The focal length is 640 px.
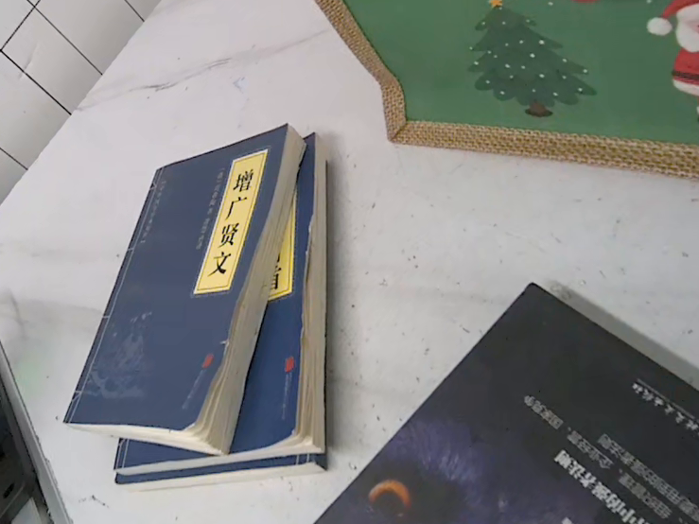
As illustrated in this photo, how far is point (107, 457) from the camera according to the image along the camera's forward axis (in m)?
0.385

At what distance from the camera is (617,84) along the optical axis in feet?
0.964

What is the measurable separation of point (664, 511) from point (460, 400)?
0.074 metres

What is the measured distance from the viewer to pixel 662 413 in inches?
10.05

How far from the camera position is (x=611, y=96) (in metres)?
0.301

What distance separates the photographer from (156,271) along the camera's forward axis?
395 mm

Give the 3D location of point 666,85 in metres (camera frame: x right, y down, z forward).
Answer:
(0.119, -0.066, 0.281)

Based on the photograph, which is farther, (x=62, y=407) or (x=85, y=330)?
(x=85, y=330)

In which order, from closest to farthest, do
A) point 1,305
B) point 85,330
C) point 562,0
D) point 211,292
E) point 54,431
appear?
point 562,0
point 211,292
point 54,431
point 85,330
point 1,305

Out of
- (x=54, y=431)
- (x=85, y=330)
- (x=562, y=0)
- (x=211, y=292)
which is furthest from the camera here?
(x=85, y=330)

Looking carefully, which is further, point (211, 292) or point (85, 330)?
point (85, 330)

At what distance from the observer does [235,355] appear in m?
0.330

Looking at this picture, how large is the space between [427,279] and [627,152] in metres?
0.102

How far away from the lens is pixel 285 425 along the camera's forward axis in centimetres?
30.7

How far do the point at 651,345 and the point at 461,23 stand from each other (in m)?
0.148

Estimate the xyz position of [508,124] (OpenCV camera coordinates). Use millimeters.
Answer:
(76, -67, 348)

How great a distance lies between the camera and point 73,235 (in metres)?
0.537

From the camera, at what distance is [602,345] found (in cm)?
27.3

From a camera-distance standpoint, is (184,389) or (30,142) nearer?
(184,389)

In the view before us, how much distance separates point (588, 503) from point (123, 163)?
0.445 meters

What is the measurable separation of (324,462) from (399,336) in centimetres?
6.7

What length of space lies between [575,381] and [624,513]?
0.144ft

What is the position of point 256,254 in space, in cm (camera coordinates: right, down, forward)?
(-5.4, -0.4, 35.4)
